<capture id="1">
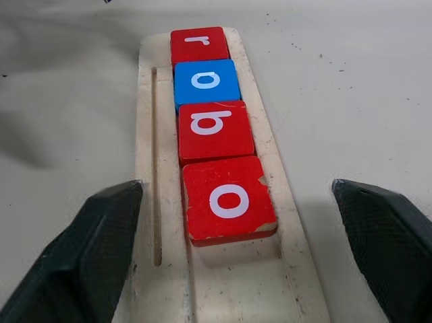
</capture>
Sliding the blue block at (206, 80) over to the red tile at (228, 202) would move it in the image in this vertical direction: down.
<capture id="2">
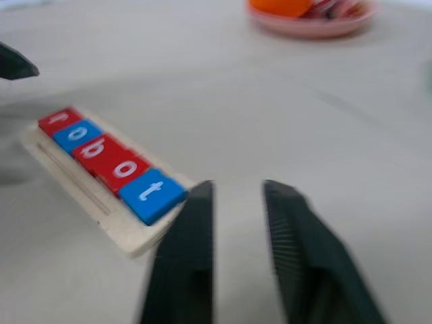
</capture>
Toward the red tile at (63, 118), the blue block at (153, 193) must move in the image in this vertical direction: up.
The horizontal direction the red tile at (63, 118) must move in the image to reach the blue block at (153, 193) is right.
